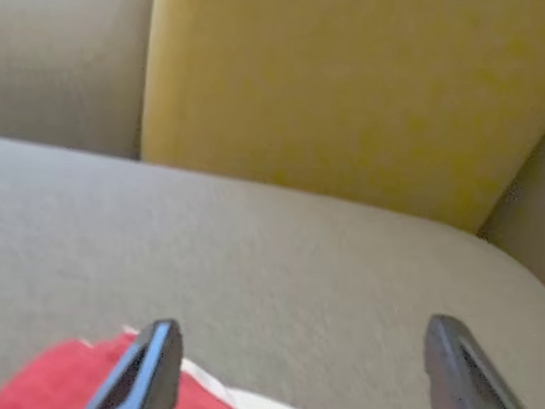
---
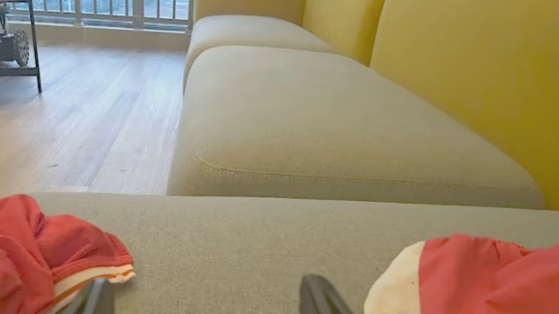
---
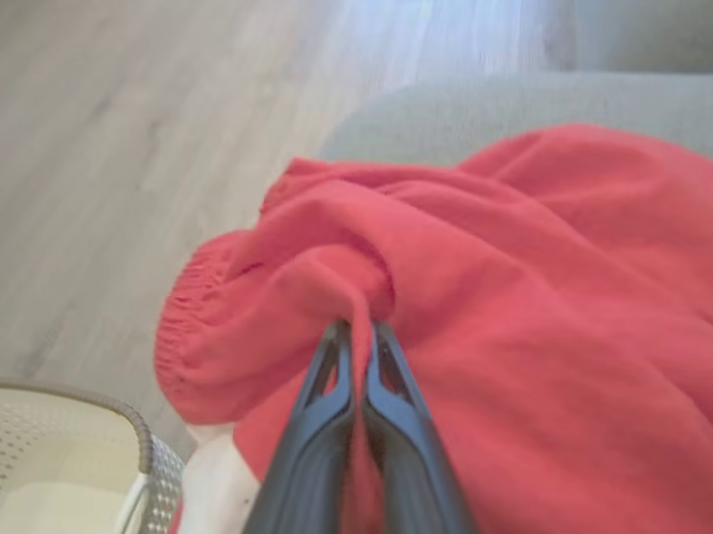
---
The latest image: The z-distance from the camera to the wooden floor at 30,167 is 964 mm.
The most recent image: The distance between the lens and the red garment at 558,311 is 95 mm.
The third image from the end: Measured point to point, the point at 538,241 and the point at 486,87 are 160 mm apart.
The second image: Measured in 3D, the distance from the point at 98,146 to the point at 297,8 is 1624 mm.
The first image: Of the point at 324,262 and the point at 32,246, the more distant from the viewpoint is the point at 324,262.
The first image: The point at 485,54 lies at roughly 409 mm from the camera.
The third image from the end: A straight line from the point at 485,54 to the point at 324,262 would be 177 mm long.
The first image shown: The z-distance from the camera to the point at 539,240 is 507 mm.
